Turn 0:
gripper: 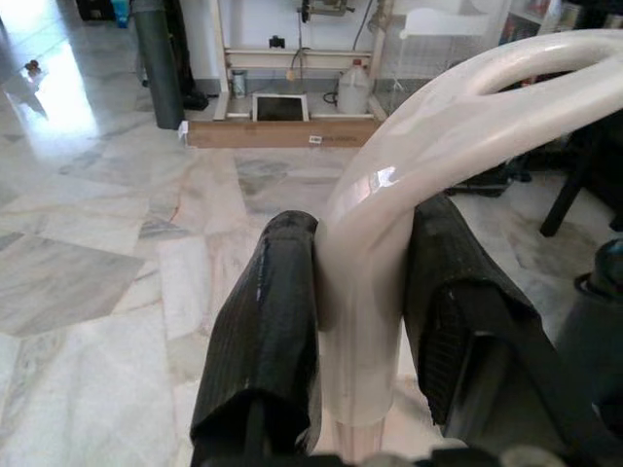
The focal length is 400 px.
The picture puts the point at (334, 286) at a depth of 8 centimetres.
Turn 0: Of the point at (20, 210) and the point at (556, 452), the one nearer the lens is the point at (556, 452).
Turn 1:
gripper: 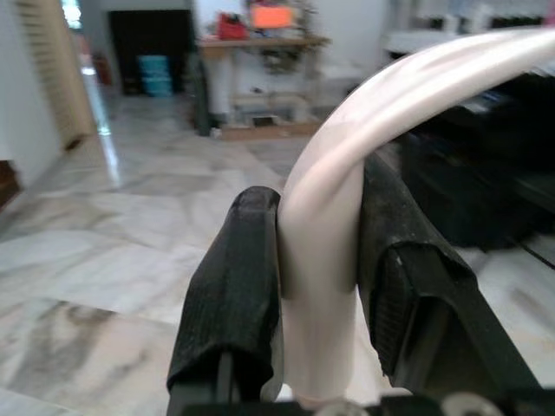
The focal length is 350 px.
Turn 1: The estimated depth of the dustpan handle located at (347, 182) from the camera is 7 centimetres.
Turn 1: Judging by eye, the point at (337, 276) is 8 centimetres from the camera.
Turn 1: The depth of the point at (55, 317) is 112 centimetres.
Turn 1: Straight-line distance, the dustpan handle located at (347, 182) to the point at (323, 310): 3 centimetres.
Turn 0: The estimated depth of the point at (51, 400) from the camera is 78 centimetres.
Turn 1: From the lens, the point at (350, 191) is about 7 centimetres away.
